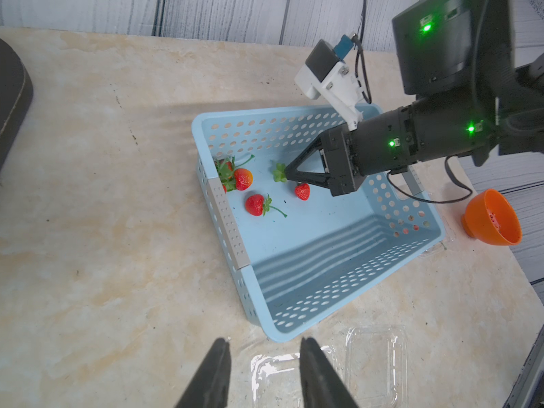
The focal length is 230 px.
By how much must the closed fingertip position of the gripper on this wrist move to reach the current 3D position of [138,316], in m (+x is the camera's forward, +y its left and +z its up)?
(0.111, 0.120, -0.047)

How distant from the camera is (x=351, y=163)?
24.1cm

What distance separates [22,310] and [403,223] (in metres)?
0.444

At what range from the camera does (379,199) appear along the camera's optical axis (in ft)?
1.238

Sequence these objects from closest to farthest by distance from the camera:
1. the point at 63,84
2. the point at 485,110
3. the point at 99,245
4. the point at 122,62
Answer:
the point at 485,110, the point at 99,245, the point at 63,84, the point at 122,62

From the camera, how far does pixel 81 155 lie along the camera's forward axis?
0.745 ft

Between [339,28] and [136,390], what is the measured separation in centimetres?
64.0

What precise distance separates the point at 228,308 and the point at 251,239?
0.078m

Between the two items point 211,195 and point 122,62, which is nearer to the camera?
point 211,195

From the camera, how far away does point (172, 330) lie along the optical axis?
0.699 ft

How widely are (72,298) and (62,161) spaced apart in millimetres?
128

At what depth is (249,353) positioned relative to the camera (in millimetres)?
237

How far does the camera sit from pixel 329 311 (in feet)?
0.670

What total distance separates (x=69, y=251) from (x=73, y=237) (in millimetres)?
12

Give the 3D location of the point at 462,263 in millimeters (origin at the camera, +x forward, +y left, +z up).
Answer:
(462, -362, -108)

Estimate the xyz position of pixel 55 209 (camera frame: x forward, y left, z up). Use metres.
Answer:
(0.202, 0.206, -0.005)

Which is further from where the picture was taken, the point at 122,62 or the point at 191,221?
the point at 122,62

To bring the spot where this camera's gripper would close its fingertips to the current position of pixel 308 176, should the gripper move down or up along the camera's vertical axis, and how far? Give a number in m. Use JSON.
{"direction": "up", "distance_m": 0.083}

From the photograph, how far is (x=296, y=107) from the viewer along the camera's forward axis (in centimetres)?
27.8

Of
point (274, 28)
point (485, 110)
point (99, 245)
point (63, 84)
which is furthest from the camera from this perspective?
point (274, 28)

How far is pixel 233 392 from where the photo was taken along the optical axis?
21.8 centimetres

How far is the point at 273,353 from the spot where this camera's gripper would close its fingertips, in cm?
18.5

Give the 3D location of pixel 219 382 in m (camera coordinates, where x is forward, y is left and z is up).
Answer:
(0.069, 0.017, -0.053)

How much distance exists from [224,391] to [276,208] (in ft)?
0.765

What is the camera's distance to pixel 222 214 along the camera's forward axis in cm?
19.2

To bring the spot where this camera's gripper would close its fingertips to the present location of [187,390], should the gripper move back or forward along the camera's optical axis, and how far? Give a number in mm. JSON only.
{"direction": "back", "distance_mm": 30}

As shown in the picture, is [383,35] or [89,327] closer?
[89,327]
